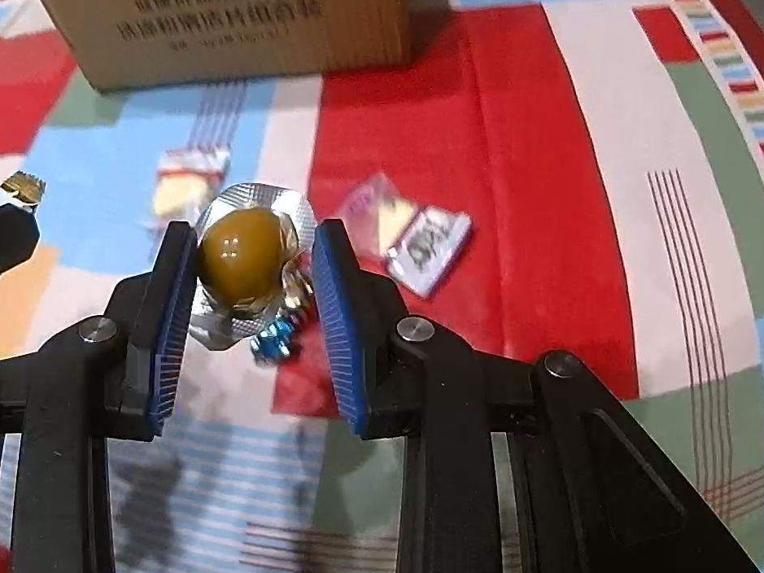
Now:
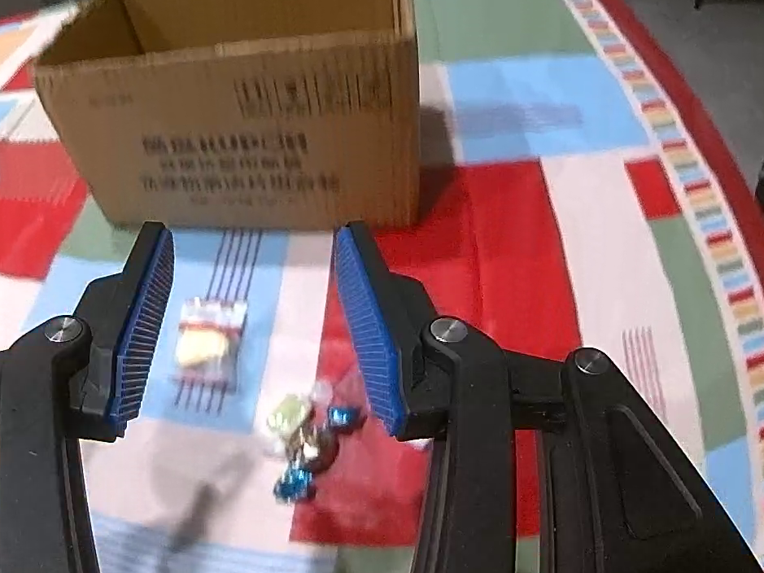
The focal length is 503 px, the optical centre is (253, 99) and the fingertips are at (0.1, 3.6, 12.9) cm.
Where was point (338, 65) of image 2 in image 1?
out of view
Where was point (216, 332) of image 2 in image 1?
[195, 177]
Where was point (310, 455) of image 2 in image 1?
[292, 305]
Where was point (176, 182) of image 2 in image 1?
[153, 25]
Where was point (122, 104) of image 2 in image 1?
out of view
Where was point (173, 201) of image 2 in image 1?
[153, 49]
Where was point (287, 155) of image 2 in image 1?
out of view
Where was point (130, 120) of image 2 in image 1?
out of view
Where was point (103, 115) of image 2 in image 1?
out of view
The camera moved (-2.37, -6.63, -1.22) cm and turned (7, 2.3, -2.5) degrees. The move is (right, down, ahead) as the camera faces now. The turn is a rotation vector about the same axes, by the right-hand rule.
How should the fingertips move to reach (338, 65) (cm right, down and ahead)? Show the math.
Same point in image 1: out of view, so can't triangulate
Depth by eye ≈ 24.7 cm
Right of the camera = (x - centre x) × depth / focal length = (338 - 253) × 24.7 / 503 = 4.2 cm
Down from the camera = (y - centre y) × depth / focal length = (65 - 99) × 24.7 / 503 = -1.7 cm
From the fingertips = (right, down, depth) - fingertips = (4.2, -1.7, 24.7) - (0.1, 3.6, 12.9) = (4.1, -5.3, 11.8) cm
If I closed now, would that point be between the fingertips? no
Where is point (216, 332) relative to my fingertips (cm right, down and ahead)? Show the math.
Same point in image 1: (195, 177)
Lens distortion: too large to triangulate
Depth by eye ≈ 28.1 cm
Right of the camera ≈ -2.3 cm
Down from the camera ≈ 14.1 cm
From the fingertips = (right, down, depth) - fingertips = (-2.3, 14.1, 28.1) - (0.1, 3.6, 12.9) = (-2.4, 10.5, 15.2) cm
If I closed now, would that point be between the fingertips? no
